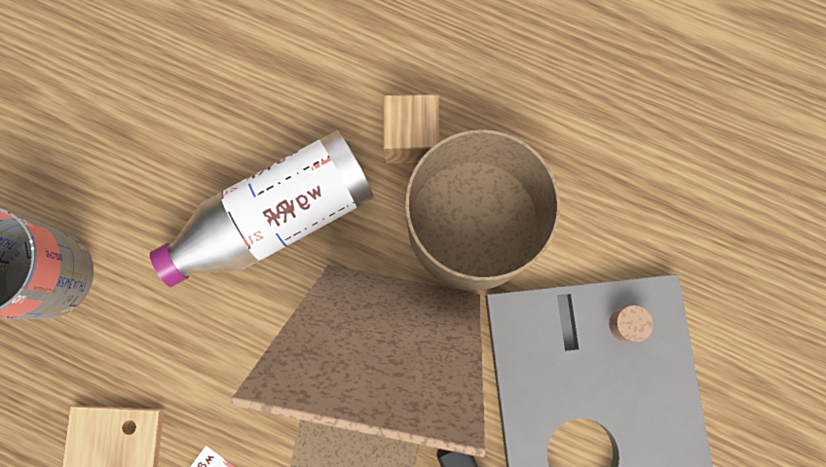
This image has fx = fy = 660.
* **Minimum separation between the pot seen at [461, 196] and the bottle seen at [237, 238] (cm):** 2.6 centimetres
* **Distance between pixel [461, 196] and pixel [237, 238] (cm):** 17.0 centimetres
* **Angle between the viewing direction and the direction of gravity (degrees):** 10°
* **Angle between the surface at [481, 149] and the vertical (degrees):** 0°
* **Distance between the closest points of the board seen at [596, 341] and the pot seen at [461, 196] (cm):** 0.5 centimetres
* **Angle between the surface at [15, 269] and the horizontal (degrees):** 0°
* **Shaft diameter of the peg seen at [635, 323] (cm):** 2.5 centimetres
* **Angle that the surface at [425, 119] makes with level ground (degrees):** 0°
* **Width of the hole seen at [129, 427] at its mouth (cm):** 1.0 centimetres
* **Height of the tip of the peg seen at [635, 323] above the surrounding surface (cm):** 2.0 centimetres
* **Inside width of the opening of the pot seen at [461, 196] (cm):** 9.8 centimetres
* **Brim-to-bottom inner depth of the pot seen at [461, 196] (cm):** 7.0 centimetres
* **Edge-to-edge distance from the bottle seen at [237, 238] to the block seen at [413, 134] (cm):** 2.3 centimetres
